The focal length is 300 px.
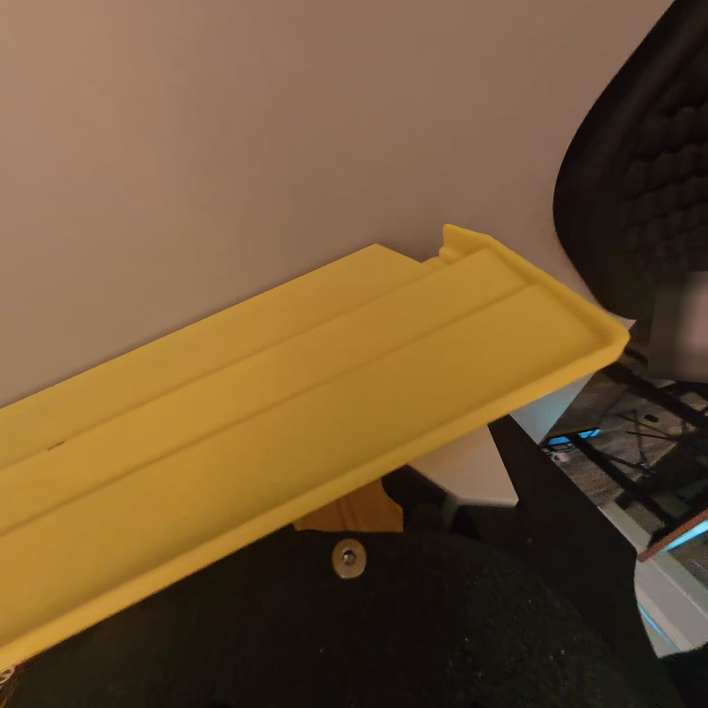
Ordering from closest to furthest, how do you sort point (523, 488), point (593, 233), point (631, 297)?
point (523, 488) < point (593, 233) < point (631, 297)

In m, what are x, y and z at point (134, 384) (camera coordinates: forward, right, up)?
(0.093, -0.069, -0.010)

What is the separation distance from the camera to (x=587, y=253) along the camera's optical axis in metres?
0.17

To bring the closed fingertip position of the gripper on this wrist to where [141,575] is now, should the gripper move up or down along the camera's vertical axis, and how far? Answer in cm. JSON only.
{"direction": "down", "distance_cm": 4.3}

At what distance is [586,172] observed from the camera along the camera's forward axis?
0.13 m

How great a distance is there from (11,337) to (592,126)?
0.24 metres

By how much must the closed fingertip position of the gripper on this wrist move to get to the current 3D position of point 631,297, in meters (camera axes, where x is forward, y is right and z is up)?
(0.052, 0.184, 0.028)

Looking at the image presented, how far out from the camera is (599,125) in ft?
0.42

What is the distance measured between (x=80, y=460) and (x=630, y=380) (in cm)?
78.8

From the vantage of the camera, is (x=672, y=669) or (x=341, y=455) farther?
(x=672, y=669)

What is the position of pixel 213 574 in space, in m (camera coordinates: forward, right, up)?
(0.047, -0.022, -0.035)

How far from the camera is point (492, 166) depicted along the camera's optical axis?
5.11 inches

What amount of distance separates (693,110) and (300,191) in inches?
6.64

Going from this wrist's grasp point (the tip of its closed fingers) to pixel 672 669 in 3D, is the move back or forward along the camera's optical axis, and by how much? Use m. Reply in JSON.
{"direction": "forward", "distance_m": 0.126}

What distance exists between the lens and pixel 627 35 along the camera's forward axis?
0.12 metres

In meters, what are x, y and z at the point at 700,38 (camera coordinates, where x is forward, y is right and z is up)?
(0.111, 0.130, 0.118)

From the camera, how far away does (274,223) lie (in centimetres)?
11.4

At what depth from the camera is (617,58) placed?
121 millimetres

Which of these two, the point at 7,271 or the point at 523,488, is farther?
the point at 7,271

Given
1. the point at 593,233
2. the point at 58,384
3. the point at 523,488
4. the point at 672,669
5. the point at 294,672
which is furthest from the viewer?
the point at 672,669

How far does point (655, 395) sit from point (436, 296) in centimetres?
71.8

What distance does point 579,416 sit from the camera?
2120 mm

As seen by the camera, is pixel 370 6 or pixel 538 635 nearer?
pixel 538 635

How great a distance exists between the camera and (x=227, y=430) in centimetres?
6.2

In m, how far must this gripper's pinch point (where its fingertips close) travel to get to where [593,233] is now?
0.14

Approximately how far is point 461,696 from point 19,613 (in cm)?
6.5

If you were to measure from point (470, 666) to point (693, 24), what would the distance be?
21.0 cm
